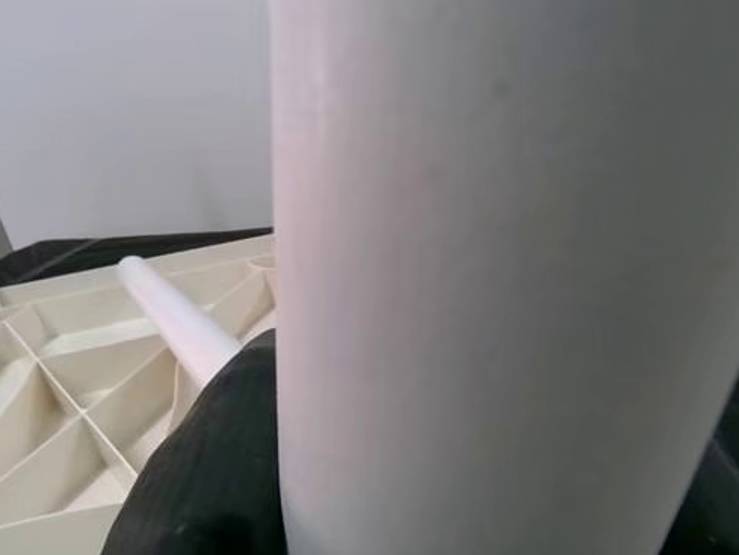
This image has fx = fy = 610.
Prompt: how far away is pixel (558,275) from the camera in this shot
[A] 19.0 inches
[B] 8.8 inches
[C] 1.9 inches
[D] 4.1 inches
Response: C

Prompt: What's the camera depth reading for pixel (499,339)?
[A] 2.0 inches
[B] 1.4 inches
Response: A

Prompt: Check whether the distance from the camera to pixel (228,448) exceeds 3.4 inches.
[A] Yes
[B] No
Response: B

